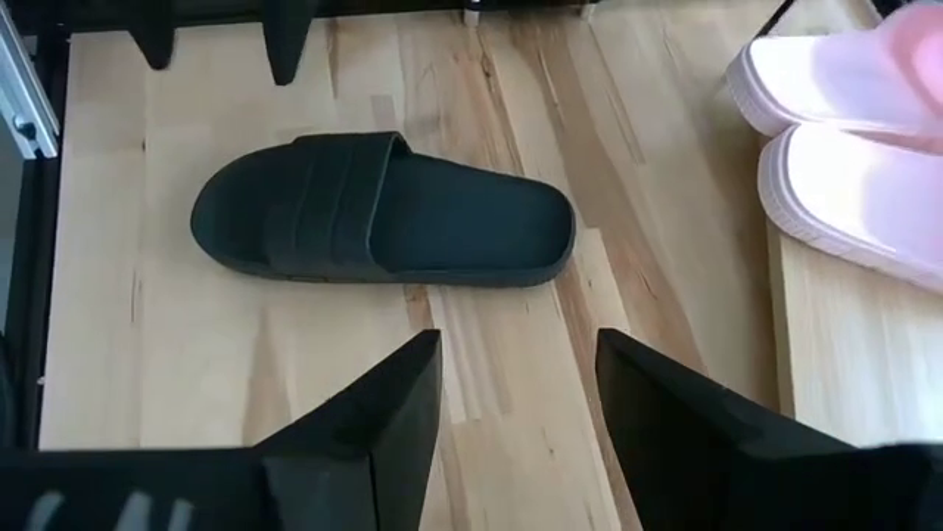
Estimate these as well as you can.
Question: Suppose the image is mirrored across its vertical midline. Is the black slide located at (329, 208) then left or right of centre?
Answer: right

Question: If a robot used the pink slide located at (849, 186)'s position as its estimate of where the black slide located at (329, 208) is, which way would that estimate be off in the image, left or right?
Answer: right

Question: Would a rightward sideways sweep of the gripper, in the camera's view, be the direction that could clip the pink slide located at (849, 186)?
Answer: yes

